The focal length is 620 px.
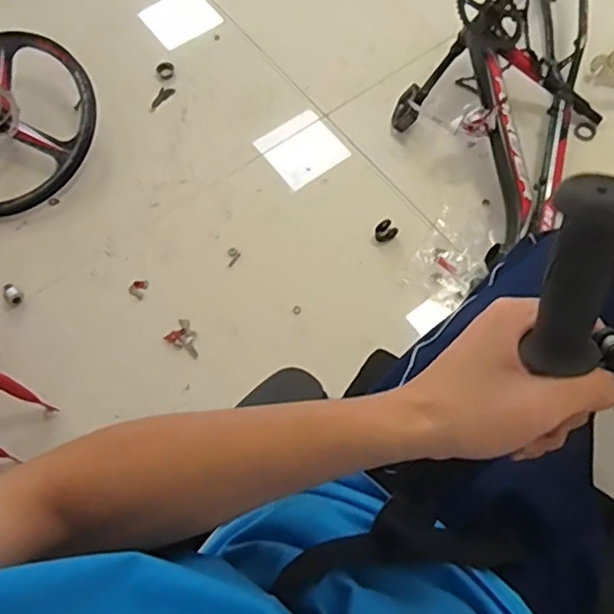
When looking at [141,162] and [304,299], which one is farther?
[141,162]

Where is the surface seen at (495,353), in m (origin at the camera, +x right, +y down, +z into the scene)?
(0.099, 0.024, 0.327)

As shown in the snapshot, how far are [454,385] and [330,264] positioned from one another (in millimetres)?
892

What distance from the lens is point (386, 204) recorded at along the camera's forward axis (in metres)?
1.251

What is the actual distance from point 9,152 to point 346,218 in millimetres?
731

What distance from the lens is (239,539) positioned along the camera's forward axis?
0.462 m

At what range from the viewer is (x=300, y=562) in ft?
1.348

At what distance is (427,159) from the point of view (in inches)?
51.58

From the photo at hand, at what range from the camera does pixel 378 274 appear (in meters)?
1.194

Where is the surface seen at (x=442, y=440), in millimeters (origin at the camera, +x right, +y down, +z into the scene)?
(69, 67, 321)

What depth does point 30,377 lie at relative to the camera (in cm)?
116.0

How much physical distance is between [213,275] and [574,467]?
0.809 metres

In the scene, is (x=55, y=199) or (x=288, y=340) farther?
(x=55, y=199)

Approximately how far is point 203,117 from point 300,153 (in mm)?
251

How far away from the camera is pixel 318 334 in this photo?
1.160 meters

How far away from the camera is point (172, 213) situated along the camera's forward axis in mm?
1279

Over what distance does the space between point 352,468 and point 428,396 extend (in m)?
0.060

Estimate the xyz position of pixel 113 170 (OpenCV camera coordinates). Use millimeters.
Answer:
(-413, -293, 1303)

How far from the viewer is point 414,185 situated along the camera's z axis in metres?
1.274

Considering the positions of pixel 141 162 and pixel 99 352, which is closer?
pixel 99 352

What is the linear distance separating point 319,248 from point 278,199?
5.68 inches
